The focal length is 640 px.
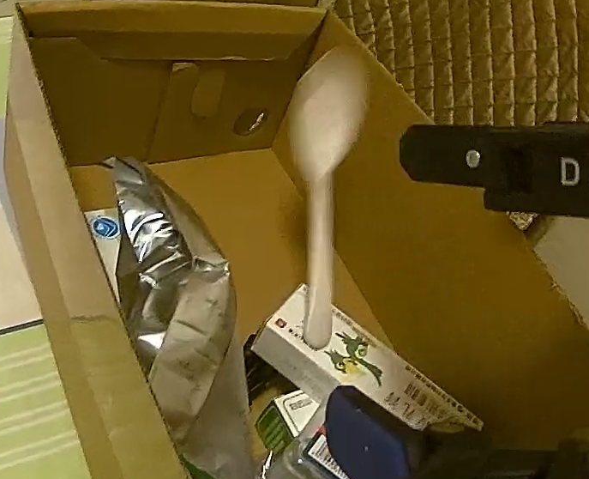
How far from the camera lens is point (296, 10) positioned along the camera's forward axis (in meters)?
0.40

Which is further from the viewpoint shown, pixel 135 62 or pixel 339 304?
pixel 339 304

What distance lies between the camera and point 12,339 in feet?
1.05

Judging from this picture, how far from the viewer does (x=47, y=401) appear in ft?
1.01

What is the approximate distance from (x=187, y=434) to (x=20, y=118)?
18.7 centimetres

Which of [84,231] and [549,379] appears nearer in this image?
[84,231]

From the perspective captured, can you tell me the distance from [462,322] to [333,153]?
5.87 inches

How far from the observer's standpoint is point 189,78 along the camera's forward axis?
0.40 metres

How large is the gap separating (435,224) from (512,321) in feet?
0.24

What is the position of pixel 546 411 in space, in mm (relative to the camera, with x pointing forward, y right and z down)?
(316, 137, 89)

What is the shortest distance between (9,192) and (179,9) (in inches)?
6.08

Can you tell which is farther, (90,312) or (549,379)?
(549,379)

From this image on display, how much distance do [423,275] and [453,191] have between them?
5.8cm

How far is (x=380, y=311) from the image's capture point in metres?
0.43

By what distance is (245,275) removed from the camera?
0.41 metres

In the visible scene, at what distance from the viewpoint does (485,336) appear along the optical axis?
352 millimetres

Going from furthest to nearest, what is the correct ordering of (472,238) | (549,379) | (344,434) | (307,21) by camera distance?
(307,21), (472,238), (549,379), (344,434)

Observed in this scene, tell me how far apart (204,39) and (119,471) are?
263 millimetres

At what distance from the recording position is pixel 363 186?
1.387 feet

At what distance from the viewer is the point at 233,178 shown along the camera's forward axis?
46.8 centimetres

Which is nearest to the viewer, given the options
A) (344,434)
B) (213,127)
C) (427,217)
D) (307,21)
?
(344,434)

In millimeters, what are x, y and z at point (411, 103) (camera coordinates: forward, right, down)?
(373, 71, -79)

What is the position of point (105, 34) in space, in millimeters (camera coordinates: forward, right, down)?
(346, -106, -119)
